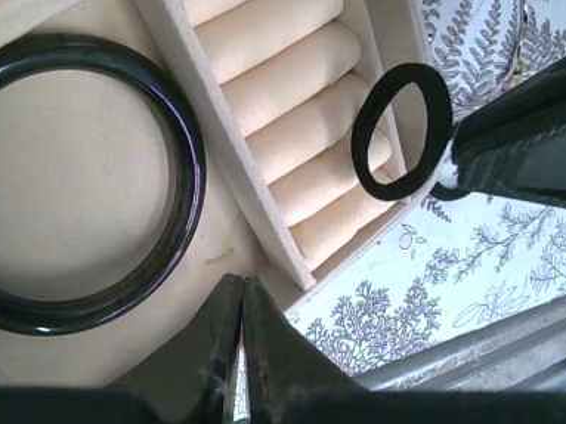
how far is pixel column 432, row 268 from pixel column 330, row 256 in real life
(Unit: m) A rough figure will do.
About 0.09 meters
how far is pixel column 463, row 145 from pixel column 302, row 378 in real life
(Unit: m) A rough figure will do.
About 0.08 meters
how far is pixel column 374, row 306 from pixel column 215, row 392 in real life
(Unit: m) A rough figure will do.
About 0.17 meters
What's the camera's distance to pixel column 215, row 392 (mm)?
About 77 millimeters
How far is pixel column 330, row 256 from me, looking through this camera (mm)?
About 181 millimeters
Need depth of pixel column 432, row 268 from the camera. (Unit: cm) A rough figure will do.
About 26 centimeters
